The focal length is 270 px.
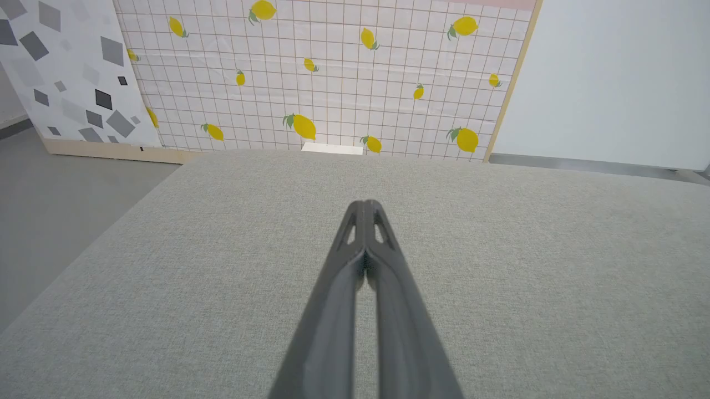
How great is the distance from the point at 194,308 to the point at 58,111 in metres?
1.370

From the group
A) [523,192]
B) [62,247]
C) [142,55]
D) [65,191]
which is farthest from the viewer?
[65,191]

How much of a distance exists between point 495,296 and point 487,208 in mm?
143

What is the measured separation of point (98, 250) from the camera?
29.4 cm

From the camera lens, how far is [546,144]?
3.848ft

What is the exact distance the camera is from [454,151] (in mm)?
1012

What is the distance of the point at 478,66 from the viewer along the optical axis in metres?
0.848

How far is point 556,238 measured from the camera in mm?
316

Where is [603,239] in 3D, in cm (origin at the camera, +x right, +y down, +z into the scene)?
(30.7, 6.3, 32.0)

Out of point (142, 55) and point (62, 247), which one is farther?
point (142, 55)

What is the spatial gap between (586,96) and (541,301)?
119.8cm

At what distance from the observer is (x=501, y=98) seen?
2.947ft

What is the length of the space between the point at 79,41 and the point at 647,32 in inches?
78.27

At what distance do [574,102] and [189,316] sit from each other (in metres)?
1.404

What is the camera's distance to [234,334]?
21.5cm

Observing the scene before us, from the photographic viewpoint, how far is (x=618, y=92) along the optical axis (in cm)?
103.1

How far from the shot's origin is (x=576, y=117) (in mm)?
1097

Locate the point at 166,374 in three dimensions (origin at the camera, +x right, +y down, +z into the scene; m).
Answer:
(-0.138, 0.138, 0.190)

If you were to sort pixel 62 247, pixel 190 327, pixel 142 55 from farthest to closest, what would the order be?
pixel 142 55, pixel 62 247, pixel 190 327

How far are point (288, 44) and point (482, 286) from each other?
862mm

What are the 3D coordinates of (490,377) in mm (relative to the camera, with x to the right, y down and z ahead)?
(102, 143, 198)

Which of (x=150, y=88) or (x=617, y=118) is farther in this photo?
(x=617, y=118)

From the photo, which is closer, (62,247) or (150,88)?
(62,247)
